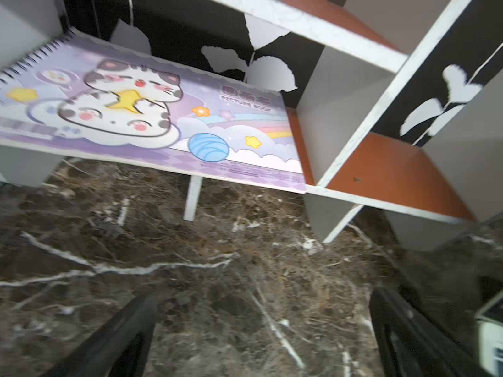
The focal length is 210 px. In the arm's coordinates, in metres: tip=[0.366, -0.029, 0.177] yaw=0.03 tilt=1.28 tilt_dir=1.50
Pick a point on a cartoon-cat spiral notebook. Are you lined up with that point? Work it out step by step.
Cartoon-cat spiral notebook: at (93, 100)
Going straight down, the gripper lands at: (206, 361)
Error right in the picture ≈ -0.151 m
Error up in the picture ≈ 0.163 m
Picture right, in the arm's axes = (cos(yaw), sin(yaw)) = (cos(0.03), sin(0.03)) = (1.000, 0.030)
Picture up, in the arm's axes = (-sin(yaw), cos(yaw)) = (-0.030, 1.000)
Move = error right * picture right + error up * picture up = -0.151 * (1.000, 0.030) + 0.163 * (-0.030, 1.000) = (-0.156, 0.158) m
New position = tip + move = (0.366, -0.029) + (-0.156, 0.158) = (0.210, 0.129) m
Distance to move = sqrt((-0.156)^2 + 0.158^2) = 0.222 m
Lined up (within 0.02 m)? 0.222 >= 0.02, so no
